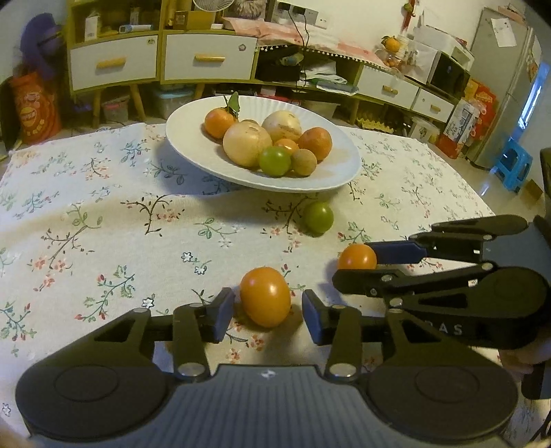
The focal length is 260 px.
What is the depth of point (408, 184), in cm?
32.3
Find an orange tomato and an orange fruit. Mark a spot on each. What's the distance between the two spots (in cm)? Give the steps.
Orange tomato: at (264, 289), depth: about 14.3 cm
Orange fruit: at (316, 140), depth: about 25.2 cm
Offset across the image: about 14.0 cm
Depth offset = 25.2 - 14.3 = 10.9 cm
Total distance = sqrt(offset across the image^2 + depth offset^2) = sqrt(14.0^2 + 10.9^2) = 17.7 cm
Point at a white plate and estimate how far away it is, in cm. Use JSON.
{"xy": [339, 168], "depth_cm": 24.9}
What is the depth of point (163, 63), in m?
0.77
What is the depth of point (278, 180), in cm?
22.4
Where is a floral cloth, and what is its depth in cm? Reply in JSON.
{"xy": [110, 224], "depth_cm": 18.0}
